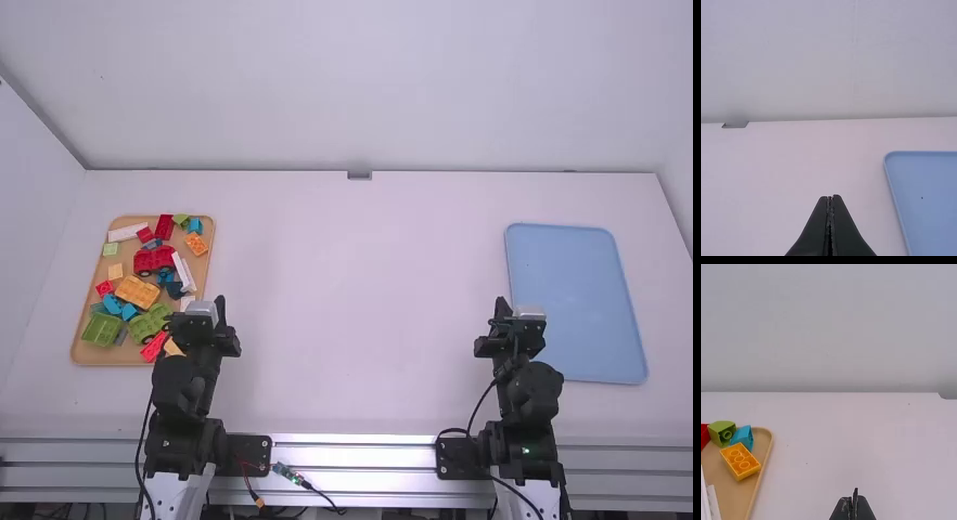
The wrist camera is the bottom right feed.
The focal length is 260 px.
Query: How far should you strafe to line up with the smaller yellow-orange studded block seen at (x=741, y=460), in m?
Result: Something like 0.147 metres to the left.
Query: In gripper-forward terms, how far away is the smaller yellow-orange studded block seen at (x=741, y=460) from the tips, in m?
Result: 0.219 metres along the approach axis.
